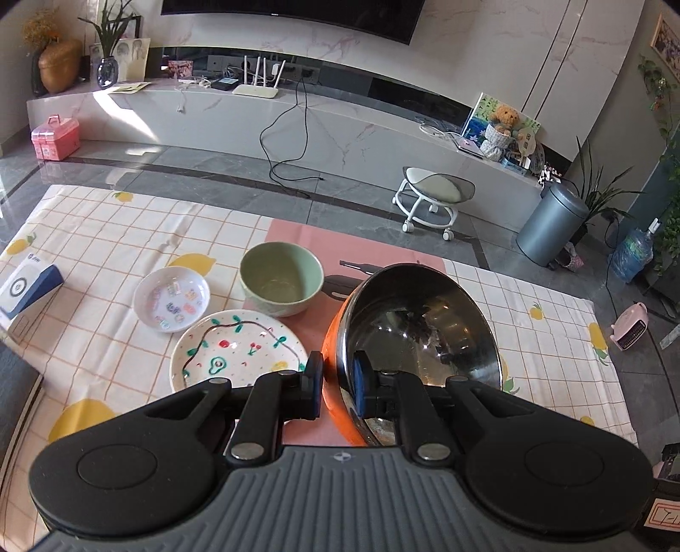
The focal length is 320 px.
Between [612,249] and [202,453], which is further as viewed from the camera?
[612,249]

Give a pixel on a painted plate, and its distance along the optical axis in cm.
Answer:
(236,354), 31.1 cm

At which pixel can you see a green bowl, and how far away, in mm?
(280, 282), 383 mm

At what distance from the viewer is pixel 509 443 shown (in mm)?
58

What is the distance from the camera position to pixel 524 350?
0.423 metres

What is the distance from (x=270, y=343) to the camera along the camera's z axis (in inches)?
12.97

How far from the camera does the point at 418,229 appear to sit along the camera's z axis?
125.9 centimetres

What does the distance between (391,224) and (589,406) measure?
3.226ft

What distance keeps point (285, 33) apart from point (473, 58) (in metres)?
0.867

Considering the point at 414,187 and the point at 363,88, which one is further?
the point at 363,88

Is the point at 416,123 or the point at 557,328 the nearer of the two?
the point at 557,328

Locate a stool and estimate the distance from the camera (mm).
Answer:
[433,195], 1118 mm

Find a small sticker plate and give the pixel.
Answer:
[172,297]

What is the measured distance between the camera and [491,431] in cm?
6.3

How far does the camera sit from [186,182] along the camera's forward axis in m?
1.121

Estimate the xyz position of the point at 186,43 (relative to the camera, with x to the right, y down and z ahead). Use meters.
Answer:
(-0.761, -1.186, 1.090)

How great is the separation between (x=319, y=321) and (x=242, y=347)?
3.87 inches

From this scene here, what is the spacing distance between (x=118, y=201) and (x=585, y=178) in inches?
81.42

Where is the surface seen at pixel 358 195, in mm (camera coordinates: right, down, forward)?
(76, -375, 1316)

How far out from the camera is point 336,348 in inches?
5.45

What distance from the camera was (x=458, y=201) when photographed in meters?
1.149
